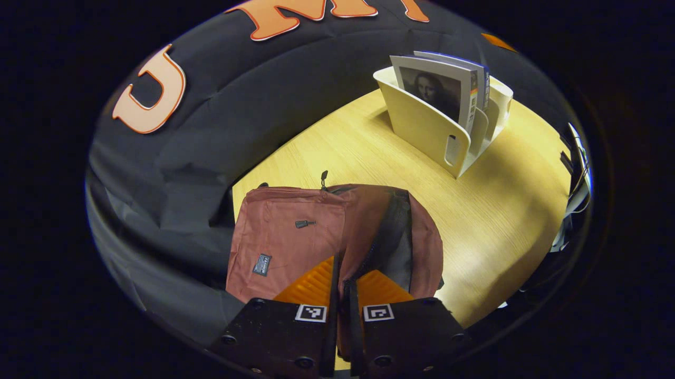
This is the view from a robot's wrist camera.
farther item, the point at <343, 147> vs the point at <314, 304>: The point at <343, 147>
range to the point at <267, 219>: 29.5 centimeters
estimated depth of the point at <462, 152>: 21.1 centimeters
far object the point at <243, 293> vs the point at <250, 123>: The point at <250, 123>
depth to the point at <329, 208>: 27.1 centimeters
